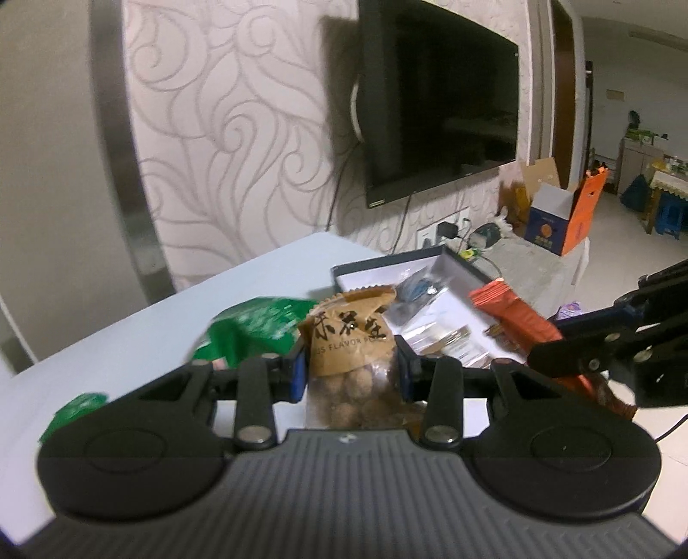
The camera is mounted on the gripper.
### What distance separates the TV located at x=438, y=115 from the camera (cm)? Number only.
76.5

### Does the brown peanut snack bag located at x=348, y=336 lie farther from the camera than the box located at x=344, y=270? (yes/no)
No.

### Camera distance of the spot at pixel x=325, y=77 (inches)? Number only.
24.1

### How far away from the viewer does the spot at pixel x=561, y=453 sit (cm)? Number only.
4.4

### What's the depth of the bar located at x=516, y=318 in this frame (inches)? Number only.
5.7

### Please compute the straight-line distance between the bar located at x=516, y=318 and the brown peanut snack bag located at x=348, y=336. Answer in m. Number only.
0.088

